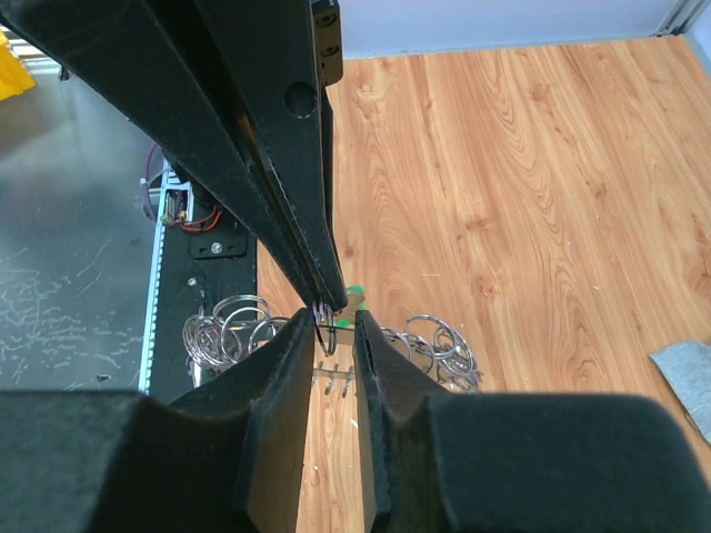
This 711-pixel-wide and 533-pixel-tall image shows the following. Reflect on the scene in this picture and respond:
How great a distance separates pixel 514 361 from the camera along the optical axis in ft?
1.587

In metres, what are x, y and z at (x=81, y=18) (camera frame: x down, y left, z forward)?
(-0.042, 0.047, 0.074)

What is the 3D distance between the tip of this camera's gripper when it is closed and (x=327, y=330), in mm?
13

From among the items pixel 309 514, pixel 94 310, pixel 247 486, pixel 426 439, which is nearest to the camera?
pixel 426 439

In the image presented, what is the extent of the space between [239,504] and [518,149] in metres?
0.635

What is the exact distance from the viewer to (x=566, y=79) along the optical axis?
0.670 meters

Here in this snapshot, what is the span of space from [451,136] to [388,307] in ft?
0.914

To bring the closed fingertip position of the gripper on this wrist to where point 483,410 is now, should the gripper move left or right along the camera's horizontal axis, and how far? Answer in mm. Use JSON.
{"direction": "right", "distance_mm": 17}

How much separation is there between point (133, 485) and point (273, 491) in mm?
51

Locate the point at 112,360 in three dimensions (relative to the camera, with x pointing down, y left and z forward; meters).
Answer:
(0.109, 0.270, 0.484)

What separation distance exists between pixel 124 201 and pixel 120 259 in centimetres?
8.7

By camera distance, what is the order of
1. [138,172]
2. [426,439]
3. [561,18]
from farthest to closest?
[561,18], [138,172], [426,439]

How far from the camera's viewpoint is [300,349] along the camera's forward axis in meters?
0.116

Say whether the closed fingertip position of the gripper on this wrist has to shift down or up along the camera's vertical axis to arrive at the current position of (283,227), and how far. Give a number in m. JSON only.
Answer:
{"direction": "up", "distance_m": 0.030}

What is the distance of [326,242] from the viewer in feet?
0.439

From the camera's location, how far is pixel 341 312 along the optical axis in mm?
158

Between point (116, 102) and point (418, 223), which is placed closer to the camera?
point (116, 102)

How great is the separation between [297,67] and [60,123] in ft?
2.302

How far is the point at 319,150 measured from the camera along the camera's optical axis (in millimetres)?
114

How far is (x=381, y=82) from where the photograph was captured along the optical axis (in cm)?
66.8

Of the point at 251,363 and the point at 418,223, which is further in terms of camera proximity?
the point at 418,223

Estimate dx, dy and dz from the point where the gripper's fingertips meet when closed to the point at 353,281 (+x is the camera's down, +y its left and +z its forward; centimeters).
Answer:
(0.2, -0.8, 37.7)

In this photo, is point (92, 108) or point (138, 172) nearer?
point (138, 172)

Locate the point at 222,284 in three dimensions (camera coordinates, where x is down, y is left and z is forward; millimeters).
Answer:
(26, 157, 523)

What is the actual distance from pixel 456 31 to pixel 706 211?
1.529 feet

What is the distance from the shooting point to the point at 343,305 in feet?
0.507

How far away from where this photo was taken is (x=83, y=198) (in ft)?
1.895
